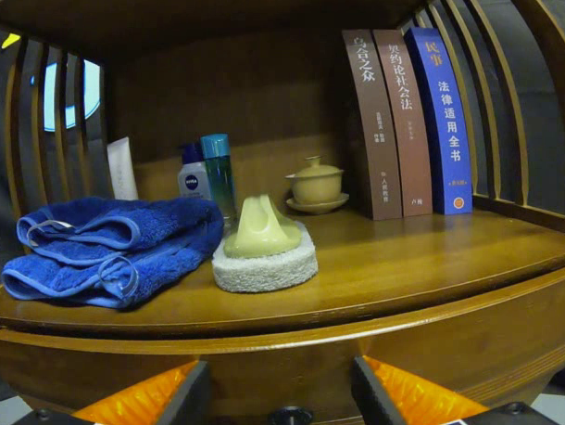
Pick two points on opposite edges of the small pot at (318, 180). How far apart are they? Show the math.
Actual size ≈ 6.6 cm
Edges: (292, 183), (341, 176)
Size in pixels = √((341 − 292)² + (183 − 176)²) = 49 px
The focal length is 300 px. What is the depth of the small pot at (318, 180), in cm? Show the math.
Distance from the camera = focal length × actual size / size in pixels = 300 × 6.6 / 49 = 40.4 cm
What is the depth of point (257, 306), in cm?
17.0
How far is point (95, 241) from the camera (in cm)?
21.0
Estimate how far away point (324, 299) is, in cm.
16.7
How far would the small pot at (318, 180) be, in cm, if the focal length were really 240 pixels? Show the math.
Distance from the camera = focal length × actual size / size in pixels = 240 × 6.6 / 49 = 32.3 cm
